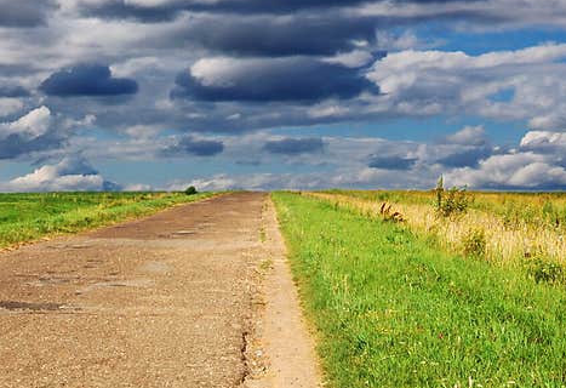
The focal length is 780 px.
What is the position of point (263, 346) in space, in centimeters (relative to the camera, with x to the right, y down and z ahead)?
(-26, 202, 1047)

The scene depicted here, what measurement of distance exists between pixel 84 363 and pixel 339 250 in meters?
12.2

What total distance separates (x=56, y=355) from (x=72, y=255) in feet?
44.7

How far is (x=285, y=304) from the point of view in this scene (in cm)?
1411

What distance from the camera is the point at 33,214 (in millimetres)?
52641

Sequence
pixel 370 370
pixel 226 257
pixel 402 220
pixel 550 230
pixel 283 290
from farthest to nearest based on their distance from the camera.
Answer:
pixel 402 220, pixel 550 230, pixel 226 257, pixel 283 290, pixel 370 370

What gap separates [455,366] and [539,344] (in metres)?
1.71

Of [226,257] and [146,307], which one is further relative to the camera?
[226,257]

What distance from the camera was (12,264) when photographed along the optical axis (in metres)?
19.8

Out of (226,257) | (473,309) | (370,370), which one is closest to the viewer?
(370,370)

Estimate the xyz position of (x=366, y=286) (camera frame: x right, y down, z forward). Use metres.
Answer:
(1.52, 1.69, 14.36)

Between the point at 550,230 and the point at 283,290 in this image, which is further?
the point at 550,230

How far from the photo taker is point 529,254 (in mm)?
18205

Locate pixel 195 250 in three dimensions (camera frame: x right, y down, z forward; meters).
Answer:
(-2.77, 1.78, 24.67)

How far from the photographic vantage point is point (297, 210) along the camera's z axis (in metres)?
51.0

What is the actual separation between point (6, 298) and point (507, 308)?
860 cm

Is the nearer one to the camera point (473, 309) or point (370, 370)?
point (370, 370)

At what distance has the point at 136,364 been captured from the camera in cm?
904

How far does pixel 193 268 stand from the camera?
19.6 meters

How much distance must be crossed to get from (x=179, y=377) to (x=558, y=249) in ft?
41.0

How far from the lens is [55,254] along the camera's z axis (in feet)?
75.0

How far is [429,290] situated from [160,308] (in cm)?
468

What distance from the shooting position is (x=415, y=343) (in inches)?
368
